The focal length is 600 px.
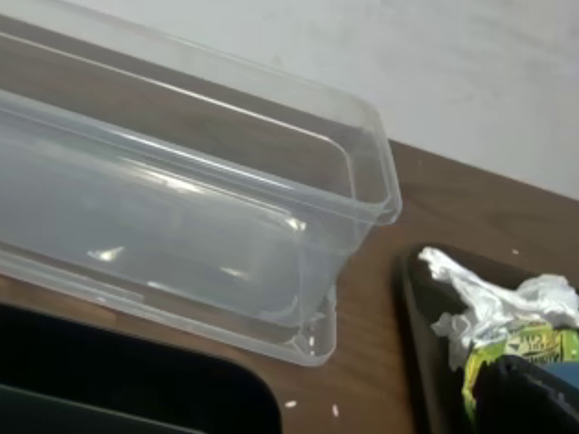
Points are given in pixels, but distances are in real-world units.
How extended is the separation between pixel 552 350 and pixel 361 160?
0.15 metres

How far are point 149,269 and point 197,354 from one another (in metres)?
0.09

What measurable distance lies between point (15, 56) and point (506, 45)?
452 millimetres

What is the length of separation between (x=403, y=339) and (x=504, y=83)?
1.118ft

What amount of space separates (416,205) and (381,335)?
18.8 centimetres

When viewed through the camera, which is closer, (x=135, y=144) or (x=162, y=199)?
(x=135, y=144)

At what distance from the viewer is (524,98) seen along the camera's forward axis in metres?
0.63

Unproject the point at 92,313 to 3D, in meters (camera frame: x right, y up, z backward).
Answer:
(-0.104, -0.051, -0.308)

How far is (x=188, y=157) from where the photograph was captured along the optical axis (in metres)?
0.27

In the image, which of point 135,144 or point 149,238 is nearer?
point 135,144

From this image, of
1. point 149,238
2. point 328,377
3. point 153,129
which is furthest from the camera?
point 153,129

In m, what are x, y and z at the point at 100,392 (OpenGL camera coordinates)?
(-0.084, -0.078, -0.261)

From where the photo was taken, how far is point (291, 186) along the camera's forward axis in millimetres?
283

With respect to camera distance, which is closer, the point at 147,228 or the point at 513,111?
the point at 147,228

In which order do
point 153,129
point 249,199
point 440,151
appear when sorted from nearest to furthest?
1. point 249,199
2. point 153,129
3. point 440,151

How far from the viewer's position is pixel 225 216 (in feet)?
0.98

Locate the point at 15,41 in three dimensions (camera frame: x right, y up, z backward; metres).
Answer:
(-0.180, 0.115, -0.366)

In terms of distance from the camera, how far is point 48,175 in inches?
11.32

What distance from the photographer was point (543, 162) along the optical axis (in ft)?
2.19

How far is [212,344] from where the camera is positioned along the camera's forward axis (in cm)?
32.3

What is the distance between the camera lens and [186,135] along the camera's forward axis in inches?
15.71

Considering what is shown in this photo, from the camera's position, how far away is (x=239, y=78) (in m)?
0.38

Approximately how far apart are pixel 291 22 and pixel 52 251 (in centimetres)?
35.4
